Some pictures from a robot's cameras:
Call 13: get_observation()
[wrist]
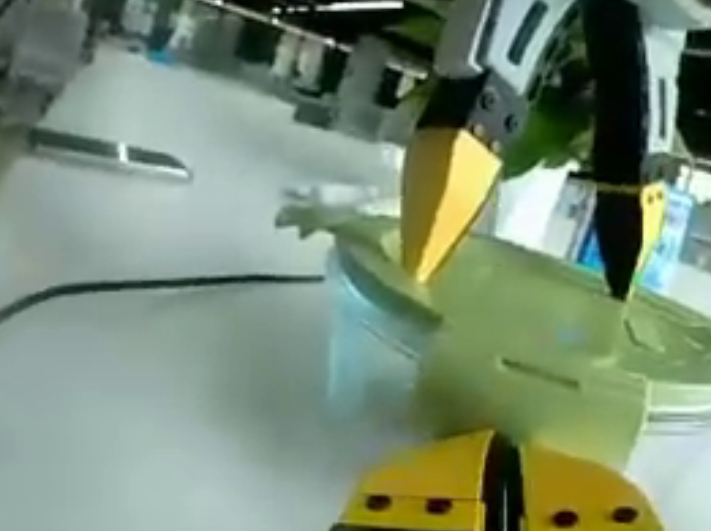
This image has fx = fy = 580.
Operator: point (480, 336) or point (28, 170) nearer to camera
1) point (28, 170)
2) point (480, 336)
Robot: 2) point (480, 336)
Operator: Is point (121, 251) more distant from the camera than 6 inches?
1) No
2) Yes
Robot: 2) Yes
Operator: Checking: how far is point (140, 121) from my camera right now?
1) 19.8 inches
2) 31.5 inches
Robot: 2) 31.5 inches
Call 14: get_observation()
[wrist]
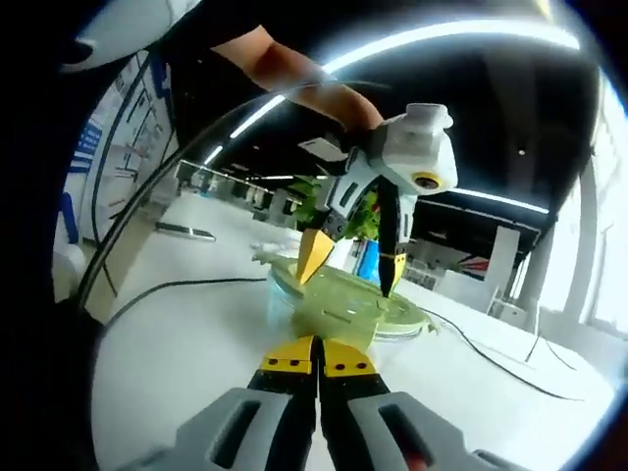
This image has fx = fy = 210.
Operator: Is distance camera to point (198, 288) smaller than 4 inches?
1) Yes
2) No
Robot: 2) No
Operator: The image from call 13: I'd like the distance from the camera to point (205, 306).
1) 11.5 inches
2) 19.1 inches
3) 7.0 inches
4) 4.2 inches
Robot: 1) 11.5 inches
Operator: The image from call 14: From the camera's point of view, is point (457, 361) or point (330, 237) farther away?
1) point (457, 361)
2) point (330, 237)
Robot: 1) point (457, 361)
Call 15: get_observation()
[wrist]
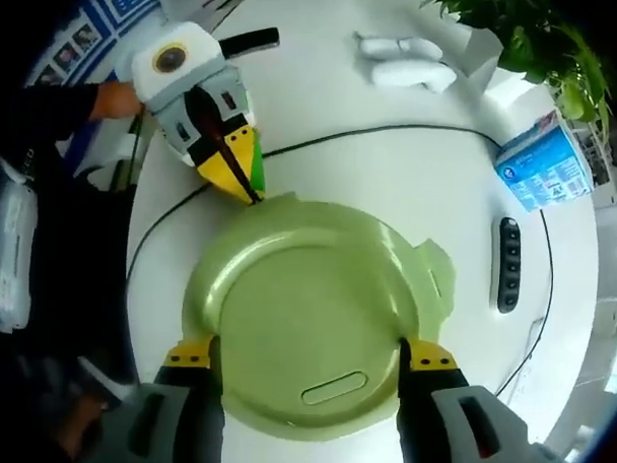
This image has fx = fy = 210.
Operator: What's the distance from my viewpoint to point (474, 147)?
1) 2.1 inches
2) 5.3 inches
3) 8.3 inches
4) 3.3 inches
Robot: 3) 8.3 inches
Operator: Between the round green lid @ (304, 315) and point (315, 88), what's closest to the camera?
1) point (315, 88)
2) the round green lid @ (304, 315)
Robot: 2) the round green lid @ (304, 315)
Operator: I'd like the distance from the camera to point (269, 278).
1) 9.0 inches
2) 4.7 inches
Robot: 2) 4.7 inches
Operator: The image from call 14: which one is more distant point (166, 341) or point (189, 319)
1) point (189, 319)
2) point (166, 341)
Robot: 1) point (189, 319)
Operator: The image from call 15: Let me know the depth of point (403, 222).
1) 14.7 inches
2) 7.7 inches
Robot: 2) 7.7 inches
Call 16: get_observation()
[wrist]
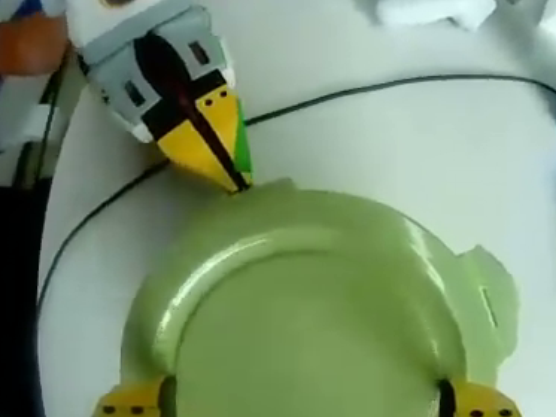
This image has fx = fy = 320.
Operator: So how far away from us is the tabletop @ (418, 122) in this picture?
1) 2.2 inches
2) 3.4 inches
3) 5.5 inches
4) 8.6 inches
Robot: 4) 8.6 inches
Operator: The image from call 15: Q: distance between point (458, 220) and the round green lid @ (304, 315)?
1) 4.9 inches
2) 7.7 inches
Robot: 2) 7.7 inches
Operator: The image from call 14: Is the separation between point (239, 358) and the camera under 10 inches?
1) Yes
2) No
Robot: 1) Yes
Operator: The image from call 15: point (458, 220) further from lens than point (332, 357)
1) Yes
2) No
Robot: 1) Yes
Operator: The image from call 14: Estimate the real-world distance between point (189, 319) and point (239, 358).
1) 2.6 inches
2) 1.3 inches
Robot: 1) 2.6 inches
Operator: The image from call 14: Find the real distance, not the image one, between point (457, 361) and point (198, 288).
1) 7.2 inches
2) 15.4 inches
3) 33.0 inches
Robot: 2) 15.4 inches
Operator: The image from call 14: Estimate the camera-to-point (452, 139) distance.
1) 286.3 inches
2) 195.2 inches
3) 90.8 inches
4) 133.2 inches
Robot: 3) 90.8 inches
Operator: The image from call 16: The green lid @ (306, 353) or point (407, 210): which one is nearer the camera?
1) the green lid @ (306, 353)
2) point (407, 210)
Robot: 1) the green lid @ (306, 353)
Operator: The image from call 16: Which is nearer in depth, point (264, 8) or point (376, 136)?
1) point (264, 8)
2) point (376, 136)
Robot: 2) point (376, 136)
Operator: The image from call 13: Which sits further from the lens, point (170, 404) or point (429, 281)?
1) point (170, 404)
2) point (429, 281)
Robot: 1) point (170, 404)
